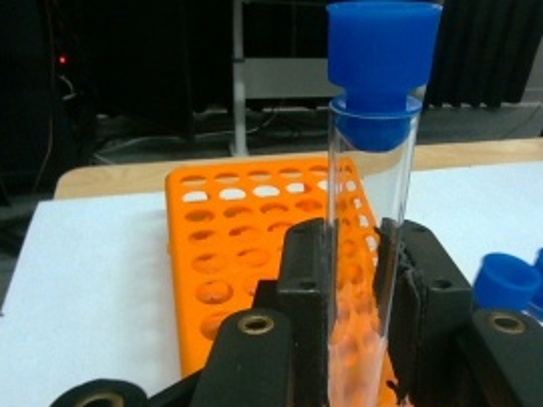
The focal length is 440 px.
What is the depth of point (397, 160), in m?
0.07
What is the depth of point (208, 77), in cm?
198.2
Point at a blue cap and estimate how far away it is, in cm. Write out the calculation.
Position in the image: (507, 283)
Opposite edges: (478, 279), (540, 284)
Size in the image = sqrt((540 - 478)^2 + (284 - 279)^2) = 62 px
Physical size: about 1.6 cm
Distance = focal length * physical size / size in the image = 440 * 1.6 / 62 = 11.4 cm
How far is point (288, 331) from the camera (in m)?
0.07
